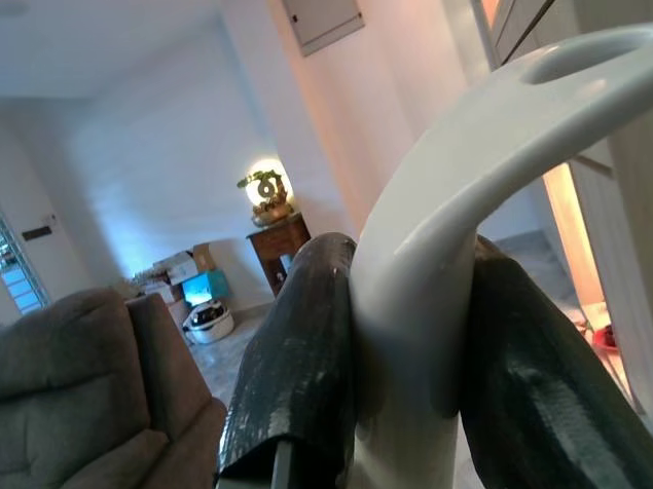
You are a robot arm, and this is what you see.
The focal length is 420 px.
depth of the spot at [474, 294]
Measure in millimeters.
Approximately 68 millimeters.
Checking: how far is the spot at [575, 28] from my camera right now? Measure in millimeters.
782 millimeters from the camera.
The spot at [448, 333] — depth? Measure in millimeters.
Somewhere near 64 millimeters.
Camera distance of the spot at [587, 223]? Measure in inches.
It's 41.6 inches away.
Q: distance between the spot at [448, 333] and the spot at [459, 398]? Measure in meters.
Close to 0.014 meters.
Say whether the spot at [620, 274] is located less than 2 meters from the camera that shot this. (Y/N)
Y
